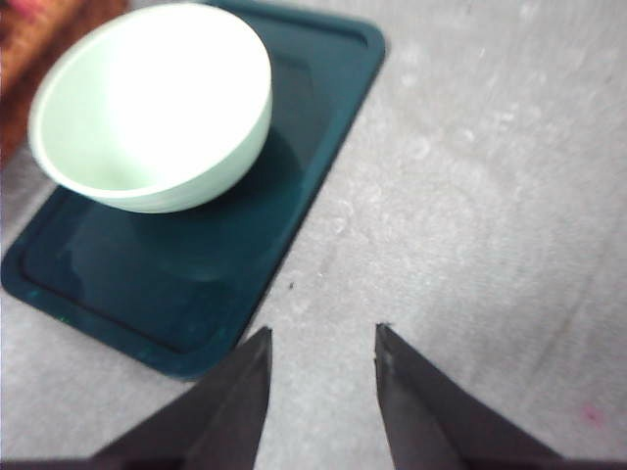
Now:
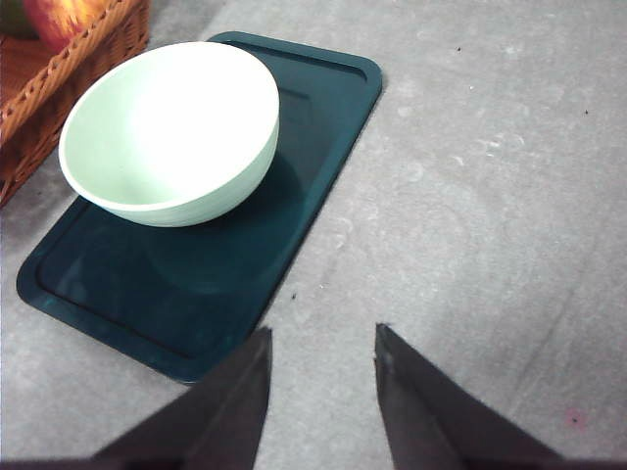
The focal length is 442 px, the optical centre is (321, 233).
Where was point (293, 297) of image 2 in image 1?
[290, 286]
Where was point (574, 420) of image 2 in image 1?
[591, 416]
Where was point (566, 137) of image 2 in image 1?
[586, 107]
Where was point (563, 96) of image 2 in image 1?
[583, 61]
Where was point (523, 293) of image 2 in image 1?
[537, 280]
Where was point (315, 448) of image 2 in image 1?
[315, 448]
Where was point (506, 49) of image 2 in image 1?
[521, 8]
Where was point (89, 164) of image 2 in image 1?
[67, 145]
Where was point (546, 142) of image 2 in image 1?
[564, 113]
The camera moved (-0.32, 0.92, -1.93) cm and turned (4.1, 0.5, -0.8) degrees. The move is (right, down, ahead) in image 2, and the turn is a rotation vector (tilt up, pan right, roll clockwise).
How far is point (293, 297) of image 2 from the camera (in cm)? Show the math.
Same point in image 1: (290, 286)
Lens distortion: small
Without the rotation = (290, 286) rotated by (-4.1, -0.5, 0.8) degrees = (285, 318)
Parallax in y = 318 - 297 = 21 px
Pixels from centre = 318 - 233 = 85 px
Depth = (focal length * move down - pixels from centre * move ahead) / parallax = (442 * 0.92 - 85 * (-1.93)) / 21 = (406.64 - (-164.05)) / 21 = 570.69 / 21 = 27.2 cm
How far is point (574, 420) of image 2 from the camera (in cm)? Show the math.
Same point in image 1: (591, 416)
Lens distortion: small
Without the rotation = (591, 416) rotated by (-4.1, -0.5, 0.8) degrees = (592, 457)
Parallax in y = 457 - 420 = 37 px
Pixels from centre = 457 - 233 = 224 px
Depth = (focal length * move down - pixels from centre * move ahead) / parallax = (442 * 0.92 - 224 * (-1.93)) / 37 = (406.64 - (-432.32)) / 37 = 838.96 / 37 = 22.7 cm
